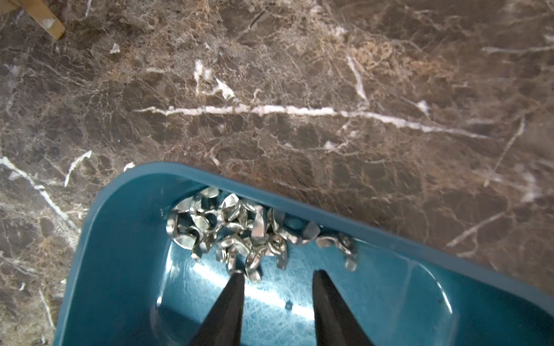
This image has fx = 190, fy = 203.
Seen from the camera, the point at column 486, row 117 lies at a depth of 13.8 centimeters.
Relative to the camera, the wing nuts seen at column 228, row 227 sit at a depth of 15.0 centimeters.
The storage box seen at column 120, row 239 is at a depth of 11.8 centimeters.
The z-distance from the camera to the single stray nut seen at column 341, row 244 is 14.1 centimeters.
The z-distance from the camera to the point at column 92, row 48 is 18.1 centimeters.
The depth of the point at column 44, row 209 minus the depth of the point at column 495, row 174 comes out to 5.1 centimeters.
